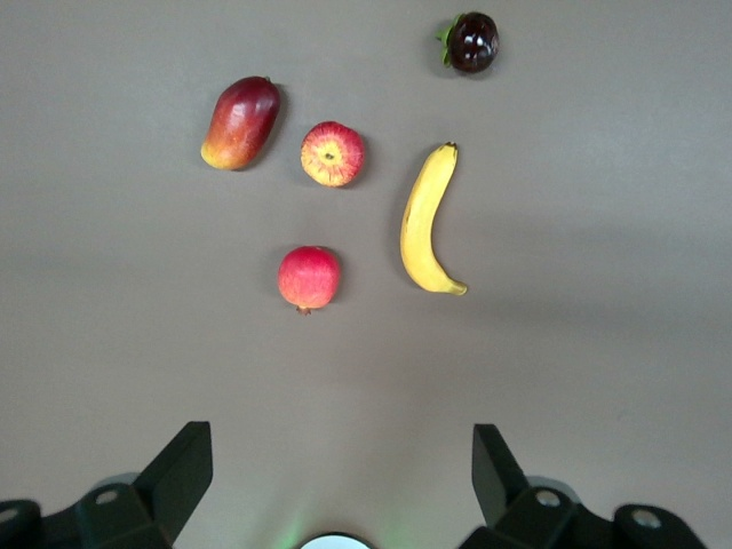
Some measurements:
Operator: Would the elongated red-yellow fruit at (247, 108) sit on the left once the photo is rotated through 180 degrees?
Robot: no
Operator: If the arm picks up the elongated red-yellow fruit at (247, 108) and sets it down on the banana, is its sideways motion in the image rightward?
Robot: yes
